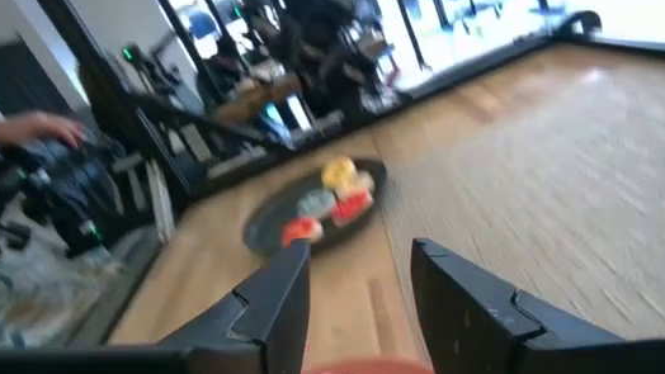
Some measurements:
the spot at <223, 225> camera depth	0.65 m
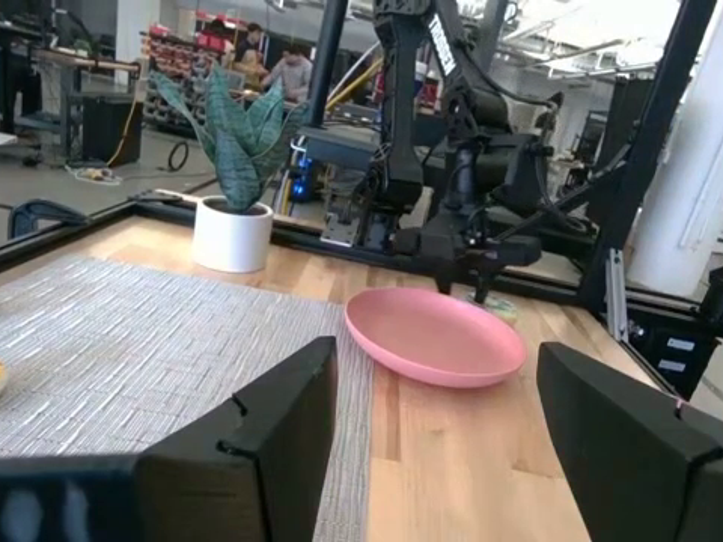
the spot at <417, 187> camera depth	0.72 m
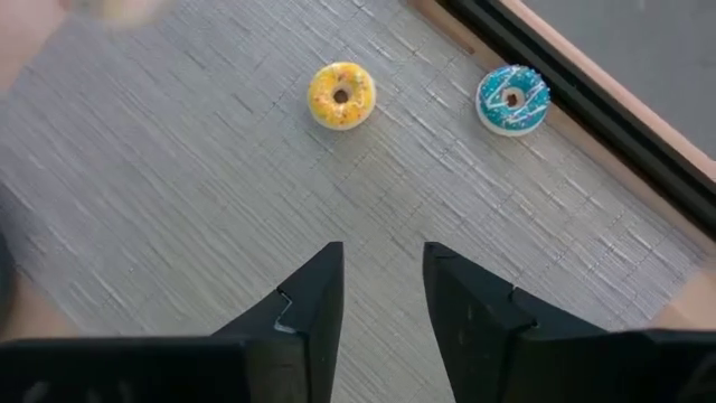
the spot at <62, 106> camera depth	0.30 m
